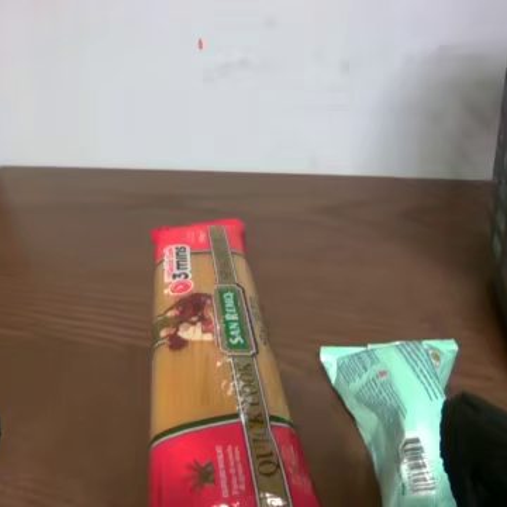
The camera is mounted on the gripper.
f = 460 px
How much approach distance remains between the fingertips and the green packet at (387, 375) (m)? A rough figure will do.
Still 0.13 meters.

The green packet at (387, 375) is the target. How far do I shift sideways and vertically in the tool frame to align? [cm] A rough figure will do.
It's 10 centimeters to the right and 10 centimeters down in the gripper's frame.

